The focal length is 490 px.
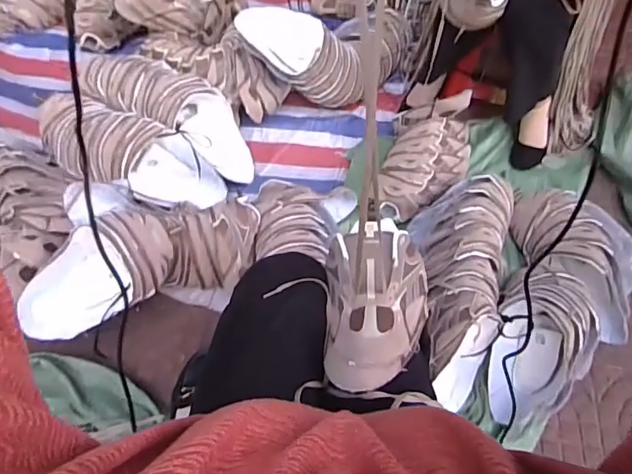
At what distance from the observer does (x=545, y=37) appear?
1022mm

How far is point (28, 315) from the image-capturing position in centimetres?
92.0

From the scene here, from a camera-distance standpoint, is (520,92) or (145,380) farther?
(520,92)

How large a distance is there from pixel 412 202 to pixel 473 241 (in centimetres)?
17.4

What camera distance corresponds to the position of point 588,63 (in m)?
1.203

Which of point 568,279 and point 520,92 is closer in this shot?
point 568,279

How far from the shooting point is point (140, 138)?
3.674 feet

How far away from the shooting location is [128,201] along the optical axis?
1.022 metres

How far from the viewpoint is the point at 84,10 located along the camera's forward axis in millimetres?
1433

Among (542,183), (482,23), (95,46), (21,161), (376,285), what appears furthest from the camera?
(95,46)

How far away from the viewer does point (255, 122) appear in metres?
1.342

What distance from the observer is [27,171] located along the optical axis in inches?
43.55

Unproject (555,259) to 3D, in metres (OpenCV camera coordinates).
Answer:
(0.539, 0.050, 1.080)

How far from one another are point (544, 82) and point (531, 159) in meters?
0.250

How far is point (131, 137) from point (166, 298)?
364mm

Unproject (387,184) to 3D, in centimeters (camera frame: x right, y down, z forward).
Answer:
(16.5, -12.0, 111.5)

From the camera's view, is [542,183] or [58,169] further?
[542,183]

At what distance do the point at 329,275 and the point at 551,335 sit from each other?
49.7cm

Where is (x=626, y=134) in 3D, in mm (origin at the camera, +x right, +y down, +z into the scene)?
(886, -291, 1351)

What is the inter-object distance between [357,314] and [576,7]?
0.838 metres

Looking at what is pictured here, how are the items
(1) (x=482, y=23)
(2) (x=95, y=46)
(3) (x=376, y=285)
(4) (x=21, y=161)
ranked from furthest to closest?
(2) (x=95, y=46) > (4) (x=21, y=161) > (1) (x=482, y=23) > (3) (x=376, y=285)

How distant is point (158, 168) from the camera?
1.170 meters

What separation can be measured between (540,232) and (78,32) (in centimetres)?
137.7
